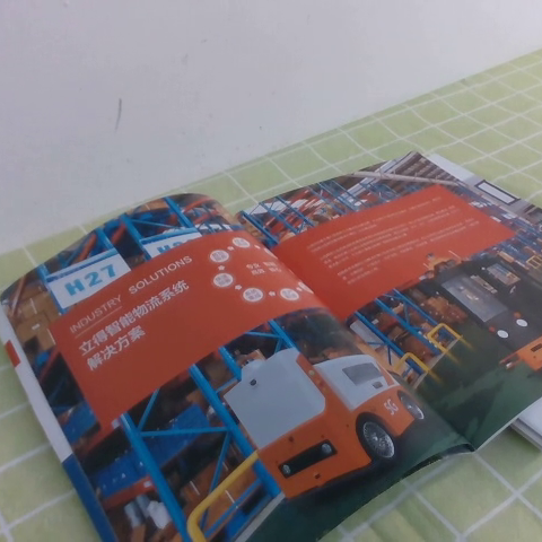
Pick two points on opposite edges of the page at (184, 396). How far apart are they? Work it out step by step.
True size: about 18.6 cm
Edge pixels: (68, 471), (326, 307)
Apparent size = sqrt((326 - 68)^2 + (471 - 307)^2) = 306 px
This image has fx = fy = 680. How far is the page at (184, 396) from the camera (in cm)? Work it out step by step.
Distance from the camera = focal length * true size / apparent size = 680 * 18.6 / 306 = 41.3 cm
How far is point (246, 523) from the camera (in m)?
0.354
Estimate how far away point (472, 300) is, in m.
0.519
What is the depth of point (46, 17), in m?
0.482
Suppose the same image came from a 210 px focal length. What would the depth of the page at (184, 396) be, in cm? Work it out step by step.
Distance from the camera = focal length * true size / apparent size = 210 * 18.6 / 306 = 12.8 cm
